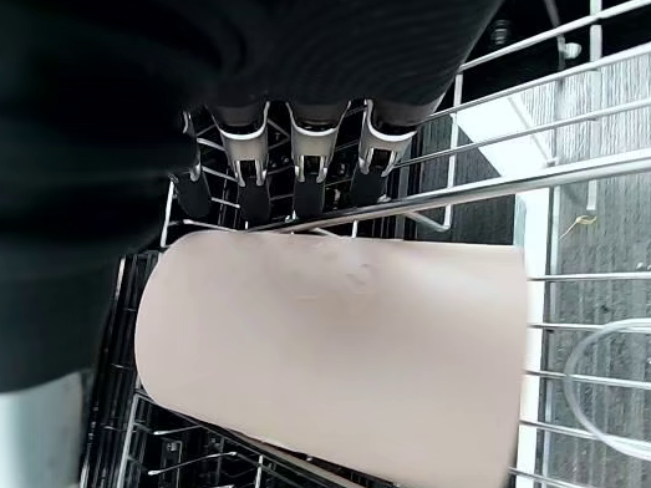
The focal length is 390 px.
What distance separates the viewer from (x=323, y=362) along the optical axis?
0.099 meters

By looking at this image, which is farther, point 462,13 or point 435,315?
point 435,315

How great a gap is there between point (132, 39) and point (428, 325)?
0.260 feet

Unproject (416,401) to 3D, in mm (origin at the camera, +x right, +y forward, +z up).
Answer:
(21, 90, -36)

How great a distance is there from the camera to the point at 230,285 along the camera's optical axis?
0.375 ft

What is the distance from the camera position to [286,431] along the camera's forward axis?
10.5cm

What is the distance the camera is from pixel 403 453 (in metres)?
0.093

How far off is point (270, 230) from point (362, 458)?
8.0 centimetres

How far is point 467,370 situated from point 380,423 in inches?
0.94

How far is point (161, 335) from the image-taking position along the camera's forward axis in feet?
0.384

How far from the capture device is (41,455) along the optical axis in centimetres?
6.0

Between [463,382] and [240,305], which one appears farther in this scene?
[240,305]

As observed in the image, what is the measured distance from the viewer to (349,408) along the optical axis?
9.5 centimetres

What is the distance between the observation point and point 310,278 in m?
0.108

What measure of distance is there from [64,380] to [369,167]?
10.3 cm

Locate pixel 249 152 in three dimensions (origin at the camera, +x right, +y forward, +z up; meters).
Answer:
(-0.023, 0.118, 0.027)

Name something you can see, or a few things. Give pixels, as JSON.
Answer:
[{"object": "cup", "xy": [336, 355]}]

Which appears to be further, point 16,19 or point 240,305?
point 240,305
